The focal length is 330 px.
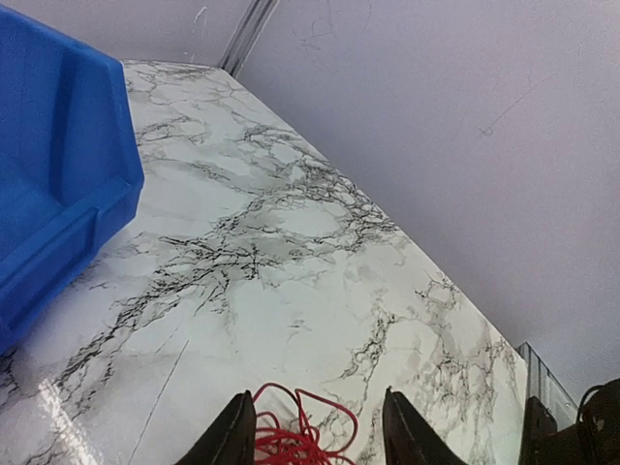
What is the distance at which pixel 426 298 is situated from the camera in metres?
0.346

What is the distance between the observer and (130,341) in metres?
0.156

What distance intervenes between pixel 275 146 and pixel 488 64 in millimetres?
313

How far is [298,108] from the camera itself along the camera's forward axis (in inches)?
20.87

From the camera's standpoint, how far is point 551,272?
38.5 cm

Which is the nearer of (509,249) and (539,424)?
(539,424)

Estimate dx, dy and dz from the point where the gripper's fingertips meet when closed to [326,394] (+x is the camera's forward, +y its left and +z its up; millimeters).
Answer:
(107, -6, -50)

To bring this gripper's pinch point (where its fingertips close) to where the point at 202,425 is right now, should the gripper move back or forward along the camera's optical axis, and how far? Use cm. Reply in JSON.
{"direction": "forward", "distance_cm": 5.3}

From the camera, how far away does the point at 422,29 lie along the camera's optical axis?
388 millimetres

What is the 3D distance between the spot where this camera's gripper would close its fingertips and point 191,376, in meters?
0.102

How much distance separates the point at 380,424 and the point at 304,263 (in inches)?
5.71

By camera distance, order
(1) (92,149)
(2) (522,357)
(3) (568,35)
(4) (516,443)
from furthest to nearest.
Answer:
(2) (522,357) → (3) (568,35) → (4) (516,443) → (1) (92,149)

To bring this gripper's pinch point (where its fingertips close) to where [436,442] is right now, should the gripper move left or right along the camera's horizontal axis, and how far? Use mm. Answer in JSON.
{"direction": "right", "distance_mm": 27}

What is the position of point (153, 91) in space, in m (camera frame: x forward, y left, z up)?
(0.350, 0.205, 0.186)

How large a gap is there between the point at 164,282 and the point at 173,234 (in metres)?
0.044

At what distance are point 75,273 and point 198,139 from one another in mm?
228

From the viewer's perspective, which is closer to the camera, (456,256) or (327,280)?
(327,280)

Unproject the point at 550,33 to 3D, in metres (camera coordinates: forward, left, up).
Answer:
(0.295, -0.310, 0.271)

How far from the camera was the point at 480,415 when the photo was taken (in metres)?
0.257

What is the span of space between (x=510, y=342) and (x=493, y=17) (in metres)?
0.484

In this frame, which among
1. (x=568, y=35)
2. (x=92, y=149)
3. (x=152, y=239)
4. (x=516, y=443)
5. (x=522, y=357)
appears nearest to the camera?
(x=92, y=149)

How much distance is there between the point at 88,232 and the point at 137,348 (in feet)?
0.223

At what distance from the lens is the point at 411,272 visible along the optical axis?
14.44 inches

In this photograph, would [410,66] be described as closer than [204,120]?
No

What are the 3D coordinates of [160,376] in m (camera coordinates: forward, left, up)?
(0.152, 0.084, -0.074)

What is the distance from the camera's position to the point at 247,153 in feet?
1.175

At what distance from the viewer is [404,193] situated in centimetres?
47.7
